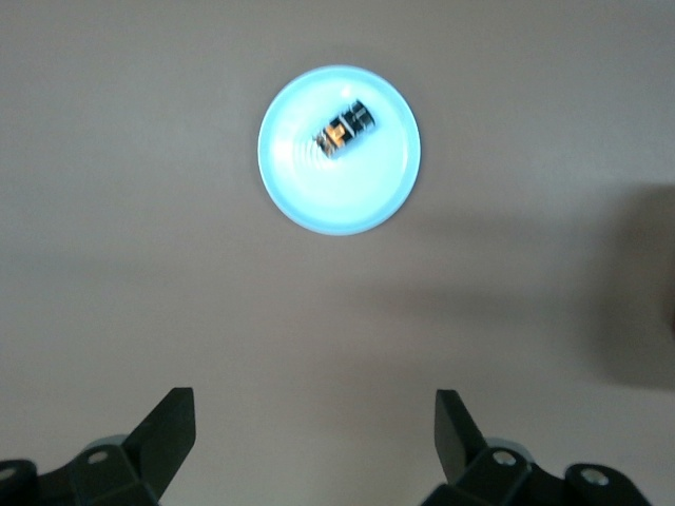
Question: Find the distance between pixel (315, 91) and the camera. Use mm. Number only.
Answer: 465

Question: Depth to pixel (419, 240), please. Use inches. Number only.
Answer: 20

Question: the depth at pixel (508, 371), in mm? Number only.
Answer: 526

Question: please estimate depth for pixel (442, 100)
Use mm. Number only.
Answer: 469

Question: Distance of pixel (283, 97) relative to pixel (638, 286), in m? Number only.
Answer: 0.48

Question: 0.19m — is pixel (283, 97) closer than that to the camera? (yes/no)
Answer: No.

